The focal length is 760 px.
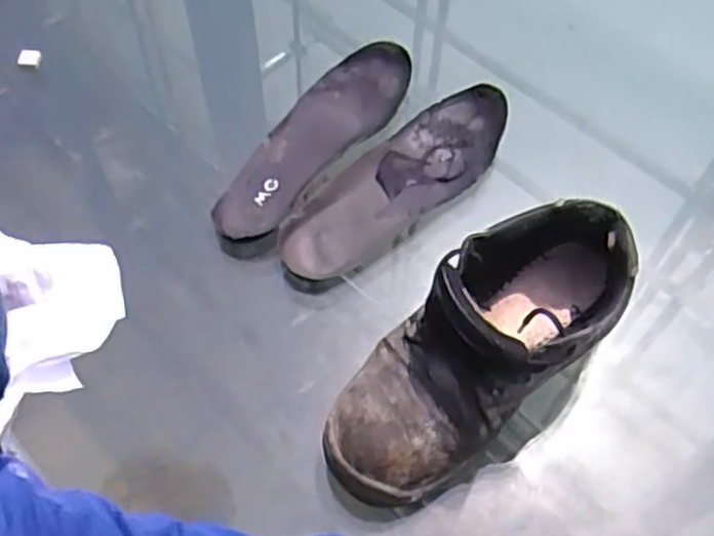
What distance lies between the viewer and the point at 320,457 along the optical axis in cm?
56.6

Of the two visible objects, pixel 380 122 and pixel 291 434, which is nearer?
pixel 291 434

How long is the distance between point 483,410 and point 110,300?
252mm

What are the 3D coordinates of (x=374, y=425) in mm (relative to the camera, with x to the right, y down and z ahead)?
(12, 105, 510)

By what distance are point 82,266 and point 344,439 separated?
0.212 meters

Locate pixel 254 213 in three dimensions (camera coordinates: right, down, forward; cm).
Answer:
(-9.1, -4.9, 67.7)

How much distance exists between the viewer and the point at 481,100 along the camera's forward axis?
72.1 centimetres

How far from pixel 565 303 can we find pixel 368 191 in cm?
19.5

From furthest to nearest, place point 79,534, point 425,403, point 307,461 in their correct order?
point 307,461 → point 425,403 → point 79,534

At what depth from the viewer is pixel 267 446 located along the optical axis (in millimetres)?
564

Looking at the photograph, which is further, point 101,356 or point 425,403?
point 101,356

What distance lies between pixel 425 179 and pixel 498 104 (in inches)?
4.08

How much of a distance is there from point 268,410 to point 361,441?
0.088 m

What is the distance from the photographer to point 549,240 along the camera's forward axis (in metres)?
0.612

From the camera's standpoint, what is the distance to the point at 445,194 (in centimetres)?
67.7

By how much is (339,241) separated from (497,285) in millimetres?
141

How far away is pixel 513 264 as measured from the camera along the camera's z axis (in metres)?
0.616

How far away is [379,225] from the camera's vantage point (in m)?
0.668

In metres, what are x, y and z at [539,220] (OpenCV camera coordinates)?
(0.134, -0.035, 0.559)

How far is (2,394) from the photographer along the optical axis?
0.343 meters

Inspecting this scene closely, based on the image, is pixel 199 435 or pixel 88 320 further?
pixel 199 435

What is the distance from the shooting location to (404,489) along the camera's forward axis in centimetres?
51.2

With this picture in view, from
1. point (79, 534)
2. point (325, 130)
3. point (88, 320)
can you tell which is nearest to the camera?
point (79, 534)
